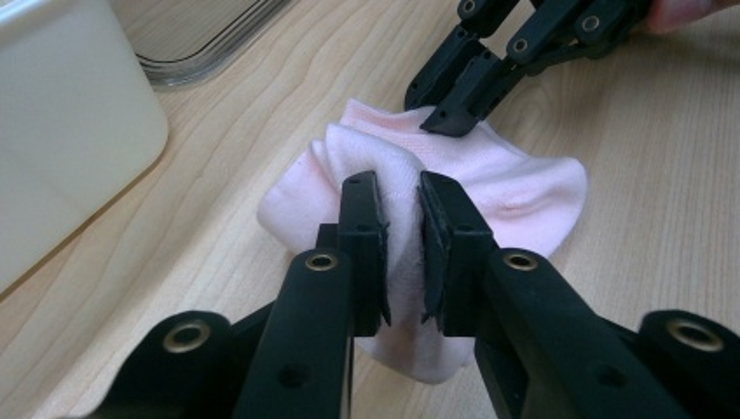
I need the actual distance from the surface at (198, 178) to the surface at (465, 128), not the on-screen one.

12 cm.

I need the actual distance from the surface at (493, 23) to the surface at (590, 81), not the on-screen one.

8 cm.

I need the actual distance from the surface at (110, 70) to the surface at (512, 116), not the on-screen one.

17 cm.

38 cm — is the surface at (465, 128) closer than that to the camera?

Yes.

